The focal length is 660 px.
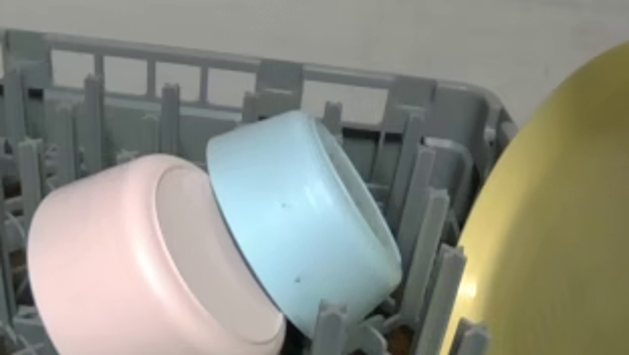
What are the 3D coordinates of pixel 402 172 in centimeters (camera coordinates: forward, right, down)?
(44.5, 5.7, -0.3)

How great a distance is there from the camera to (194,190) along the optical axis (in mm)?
270

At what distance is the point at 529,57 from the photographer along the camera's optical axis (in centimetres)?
60.9

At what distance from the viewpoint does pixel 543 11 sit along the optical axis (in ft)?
1.942

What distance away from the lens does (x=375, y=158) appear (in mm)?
498

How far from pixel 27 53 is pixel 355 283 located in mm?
336

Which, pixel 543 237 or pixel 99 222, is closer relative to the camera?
pixel 99 222

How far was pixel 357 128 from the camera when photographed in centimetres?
49.1

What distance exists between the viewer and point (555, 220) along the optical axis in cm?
31.6

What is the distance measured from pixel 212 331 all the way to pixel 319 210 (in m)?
0.072

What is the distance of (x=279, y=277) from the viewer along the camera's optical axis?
270 millimetres

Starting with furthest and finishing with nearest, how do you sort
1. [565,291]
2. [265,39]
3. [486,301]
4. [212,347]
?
[265,39], [486,301], [565,291], [212,347]

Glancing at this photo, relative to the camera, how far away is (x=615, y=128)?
0.958ft

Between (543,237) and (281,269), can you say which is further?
(543,237)

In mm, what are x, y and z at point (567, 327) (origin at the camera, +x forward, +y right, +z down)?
(279, 104, 63)

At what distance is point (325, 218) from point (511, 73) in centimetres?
39.8

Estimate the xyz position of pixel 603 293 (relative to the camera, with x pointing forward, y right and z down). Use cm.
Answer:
(26.6, 11.2, 4.6)

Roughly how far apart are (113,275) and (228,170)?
80 millimetres

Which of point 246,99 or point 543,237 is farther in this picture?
point 246,99

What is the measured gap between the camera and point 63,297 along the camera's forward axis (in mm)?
222

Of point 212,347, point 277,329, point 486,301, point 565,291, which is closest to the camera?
point 212,347

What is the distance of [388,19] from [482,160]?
196mm
